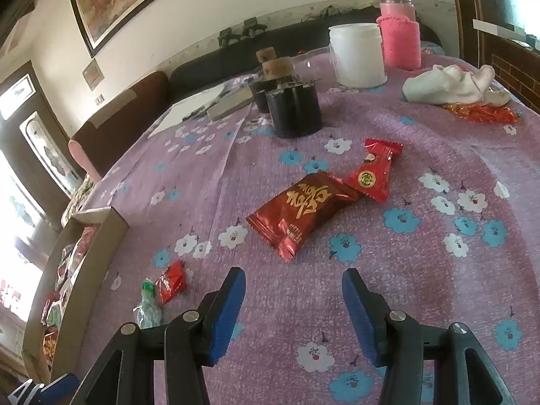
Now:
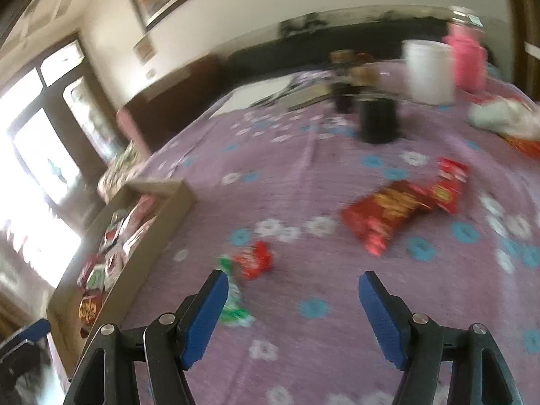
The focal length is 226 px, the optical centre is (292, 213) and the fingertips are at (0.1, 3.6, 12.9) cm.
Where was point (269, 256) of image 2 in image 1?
[183, 275]
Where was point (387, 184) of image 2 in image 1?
[301, 179]
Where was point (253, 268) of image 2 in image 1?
[166, 290]
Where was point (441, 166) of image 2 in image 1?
[367, 149]
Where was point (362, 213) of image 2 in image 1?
[271, 216]
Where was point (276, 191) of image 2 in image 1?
[194, 205]
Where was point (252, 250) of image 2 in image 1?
[165, 271]
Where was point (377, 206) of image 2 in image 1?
[288, 205]
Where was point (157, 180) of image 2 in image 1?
[95, 210]
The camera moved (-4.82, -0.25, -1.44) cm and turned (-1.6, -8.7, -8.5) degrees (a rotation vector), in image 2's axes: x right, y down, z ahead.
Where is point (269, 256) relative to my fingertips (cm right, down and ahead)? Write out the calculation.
Match in image 1: (183, 275)
Lens distortion: too large to triangulate
Depth ≈ 18.4 cm
Right of the camera = (x − centre x) × depth ÷ focal length = (269 − 292) × 18.4 ÷ 226 = -1.9 cm
Down from the camera = (y − centre y) × depth ÷ focal length = (256 − 213) × 18.4 ÷ 226 = 3.5 cm
Offset = (right, down, depth) − fingertips = (-1.9, 3.5, 18.4) − (0.1, 3.6, 12.9) = (-2.0, -0.1, 5.5) cm
Would the fingertips close on that exact spot? no
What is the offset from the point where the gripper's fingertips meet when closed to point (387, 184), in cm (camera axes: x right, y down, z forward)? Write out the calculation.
Match in image 1: (301, 179)
Lens distortion: too large to triangulate
Depth ≈ 20.6 cm
Right of the camera ≈ 9.4 cm
Down from the camera ≈ -2.9 cm
Offset = (right, down, depth) − fingertips = (9.4, -2.9, 20.6) − (0.1, 3.6, 12.9) = (9.3, -6.5, 7.7) cm
Would the fingertips close on that exact spot? no
